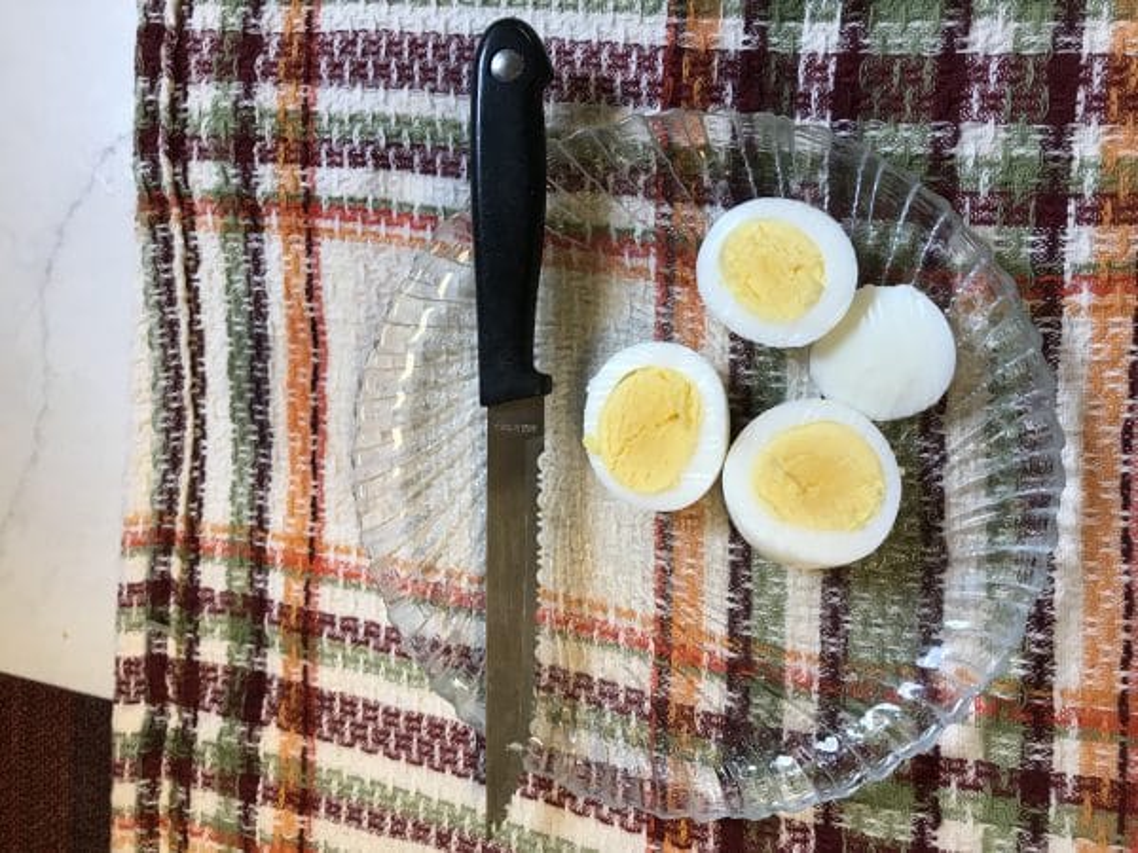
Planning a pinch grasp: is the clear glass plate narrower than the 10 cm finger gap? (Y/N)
N
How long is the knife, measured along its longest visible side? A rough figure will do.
approx. 21 cm
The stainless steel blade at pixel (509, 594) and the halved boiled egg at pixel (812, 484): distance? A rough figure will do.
approx. 9 cm
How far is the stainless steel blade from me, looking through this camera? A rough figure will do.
approx. 48 cm
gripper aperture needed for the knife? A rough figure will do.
approx. 2 cm
